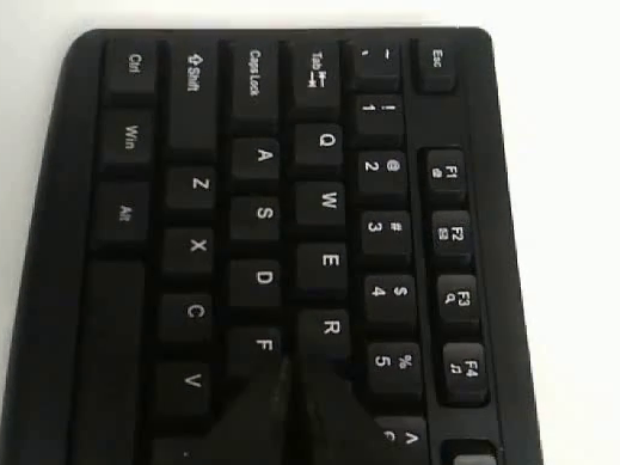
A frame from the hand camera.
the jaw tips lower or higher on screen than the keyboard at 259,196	lower
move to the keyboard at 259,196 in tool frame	left 0.9 centimeters, up 3.1 centimeters and forward 6.9 centimeters
